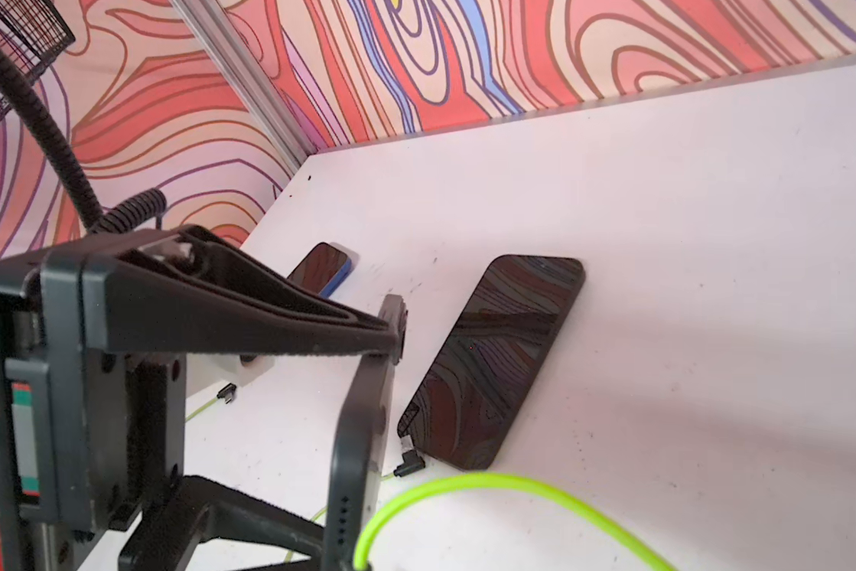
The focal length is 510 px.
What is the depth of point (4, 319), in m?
0.129
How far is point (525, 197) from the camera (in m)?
0.420
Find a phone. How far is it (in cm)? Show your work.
Location: (459, 414)
Edges: (437, 458), (540, 255)
Span in the image = √((540 − 437)² + (458 − 255)²) = 228 px
Actual span ≈ 15.1 cm
Distance = focal length × actual span / span in the image = 510 × 15.1 / 228 = 33.8 cm
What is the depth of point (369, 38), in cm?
57.0
